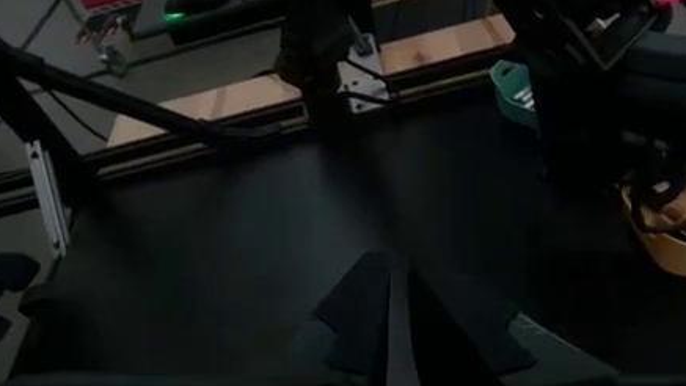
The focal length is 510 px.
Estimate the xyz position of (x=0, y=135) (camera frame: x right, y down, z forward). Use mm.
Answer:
(-1784, -300, 2636)

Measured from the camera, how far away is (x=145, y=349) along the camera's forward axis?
0.515 metres

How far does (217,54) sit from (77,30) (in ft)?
3.833

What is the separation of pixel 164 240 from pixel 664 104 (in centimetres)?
52.7

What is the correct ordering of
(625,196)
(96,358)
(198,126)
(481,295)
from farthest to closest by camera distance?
(198,126)
(96,358)
(625,196)
(481,295)

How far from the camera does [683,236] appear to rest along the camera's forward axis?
445mm

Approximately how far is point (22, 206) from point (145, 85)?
201.8 cm

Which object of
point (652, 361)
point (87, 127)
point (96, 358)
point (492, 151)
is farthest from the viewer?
point (87, 127)

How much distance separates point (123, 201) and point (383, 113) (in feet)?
1.207

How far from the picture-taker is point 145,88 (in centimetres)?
255.6

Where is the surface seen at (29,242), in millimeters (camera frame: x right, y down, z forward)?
(-422, 66, 683)

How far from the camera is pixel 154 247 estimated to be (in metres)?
0.611

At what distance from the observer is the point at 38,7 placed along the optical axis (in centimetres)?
349.0

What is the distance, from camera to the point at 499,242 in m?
0.502

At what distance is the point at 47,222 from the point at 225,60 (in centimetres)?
205.0

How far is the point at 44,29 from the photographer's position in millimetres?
3297

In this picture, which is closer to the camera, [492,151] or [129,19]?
[492,151]

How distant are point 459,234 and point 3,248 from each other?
601 millimetres

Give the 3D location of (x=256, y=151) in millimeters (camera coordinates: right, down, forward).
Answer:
(-116, -57, 690)

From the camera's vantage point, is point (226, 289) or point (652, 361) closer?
point (652, 361)

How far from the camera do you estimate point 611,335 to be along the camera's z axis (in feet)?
1.368

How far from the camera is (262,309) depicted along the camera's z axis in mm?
515

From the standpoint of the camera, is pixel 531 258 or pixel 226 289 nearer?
pixel 531 258
